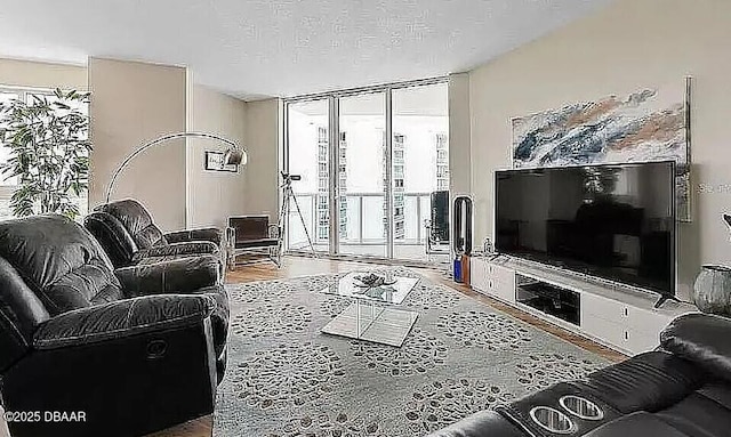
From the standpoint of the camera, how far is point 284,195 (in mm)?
8414

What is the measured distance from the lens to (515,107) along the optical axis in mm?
5527

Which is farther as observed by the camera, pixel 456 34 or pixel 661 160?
pixel 456 34

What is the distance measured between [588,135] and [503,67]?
1.70 m

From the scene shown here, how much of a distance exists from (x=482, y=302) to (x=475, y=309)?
0.36 meters

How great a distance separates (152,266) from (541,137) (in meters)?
3.63

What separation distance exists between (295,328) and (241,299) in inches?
50.1

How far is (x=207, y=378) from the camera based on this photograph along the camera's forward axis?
7.16 feet

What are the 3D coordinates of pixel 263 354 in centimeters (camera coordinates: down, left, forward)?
(88, 66, 343)

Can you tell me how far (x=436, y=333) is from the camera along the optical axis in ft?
12.8

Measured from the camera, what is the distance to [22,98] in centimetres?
630

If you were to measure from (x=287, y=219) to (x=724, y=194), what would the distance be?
251 inches

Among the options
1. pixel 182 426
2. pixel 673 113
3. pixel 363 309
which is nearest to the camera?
pixel 182 426

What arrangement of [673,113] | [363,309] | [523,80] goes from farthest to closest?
[523,80] > [363,309] > [673,113]

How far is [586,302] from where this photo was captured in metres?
3.82

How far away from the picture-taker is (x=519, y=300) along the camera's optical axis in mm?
4777

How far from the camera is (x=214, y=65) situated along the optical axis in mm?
6312

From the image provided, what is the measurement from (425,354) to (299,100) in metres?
5.90

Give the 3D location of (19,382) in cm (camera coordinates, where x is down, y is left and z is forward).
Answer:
(61, 129, 198)

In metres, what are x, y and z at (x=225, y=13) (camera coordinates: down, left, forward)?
(-1.72, 1.17, 4.44)

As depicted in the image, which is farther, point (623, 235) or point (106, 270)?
point (623, 235)

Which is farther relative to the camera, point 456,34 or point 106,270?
point 456,34

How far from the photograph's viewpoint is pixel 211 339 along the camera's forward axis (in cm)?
227
